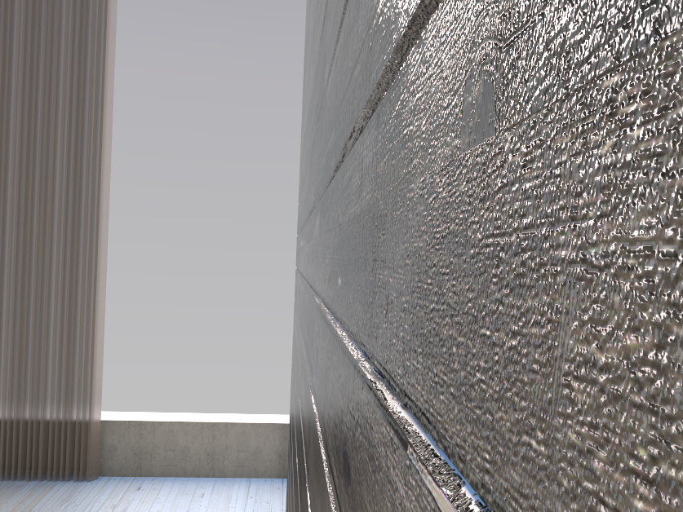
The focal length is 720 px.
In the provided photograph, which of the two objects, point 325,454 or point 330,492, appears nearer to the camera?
point 330,492

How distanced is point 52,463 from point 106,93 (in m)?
1.68

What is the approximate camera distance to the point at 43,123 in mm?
3269

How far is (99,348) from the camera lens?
10.8ft

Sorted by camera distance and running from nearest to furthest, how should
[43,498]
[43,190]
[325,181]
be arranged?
[325,181] → [43,498] → [43,190]

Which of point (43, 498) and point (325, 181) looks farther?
point (43, 498)

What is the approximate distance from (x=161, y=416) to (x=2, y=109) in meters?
1.57

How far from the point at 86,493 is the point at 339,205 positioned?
9.75 ft

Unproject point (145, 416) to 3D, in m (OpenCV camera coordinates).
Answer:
(-0.93, 0.77, 3.47)

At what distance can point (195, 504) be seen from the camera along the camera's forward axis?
3035 millimetres

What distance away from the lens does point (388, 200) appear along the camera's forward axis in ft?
0.95

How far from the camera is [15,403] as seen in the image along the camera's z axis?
3251mm

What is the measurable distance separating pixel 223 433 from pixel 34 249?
1196mm

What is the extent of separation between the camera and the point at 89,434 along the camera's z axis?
328 cm

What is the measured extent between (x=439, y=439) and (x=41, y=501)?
322 centimetres

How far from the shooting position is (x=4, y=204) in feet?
10.7

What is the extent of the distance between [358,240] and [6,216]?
3239 mm

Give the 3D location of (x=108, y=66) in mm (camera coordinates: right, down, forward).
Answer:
(-1051, -855, 3294)

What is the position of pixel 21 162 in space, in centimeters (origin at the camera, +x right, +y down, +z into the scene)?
(-143, -42, 326)

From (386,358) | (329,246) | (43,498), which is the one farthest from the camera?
(43,498)

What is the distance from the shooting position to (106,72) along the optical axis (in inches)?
129

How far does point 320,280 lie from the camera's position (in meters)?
0.82

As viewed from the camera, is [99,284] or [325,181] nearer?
[325,181]
